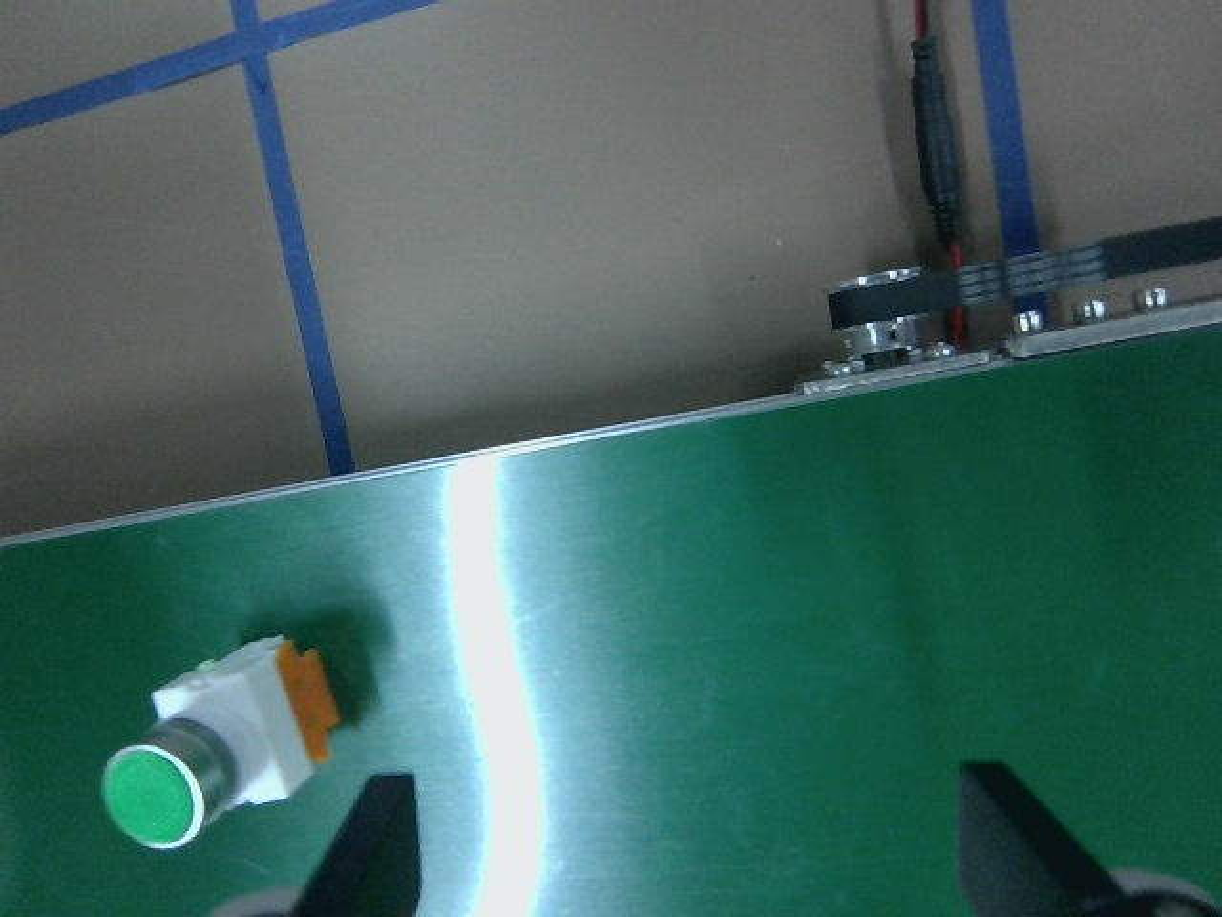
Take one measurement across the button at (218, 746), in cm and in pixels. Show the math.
Physical size ≈ 4.0 cm
Opposite edges: (184, 675), (246, 804)
Size in the image = sqrt((246 - 184)^2 + (804 - 675)^2) = 143 px
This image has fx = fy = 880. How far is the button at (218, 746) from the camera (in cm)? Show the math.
Distance from the camera = focal length * physical size / size in the image = 880 * 4.0 / 143 = 24.6 cm
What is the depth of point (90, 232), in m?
0.344
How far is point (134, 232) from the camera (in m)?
0.340
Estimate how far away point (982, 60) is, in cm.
27.1
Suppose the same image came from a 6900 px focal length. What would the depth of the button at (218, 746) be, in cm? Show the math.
Distance from the camera = focal length * physical size / size in the image = 6900 * 4.0 / 143 = 193.0 cm
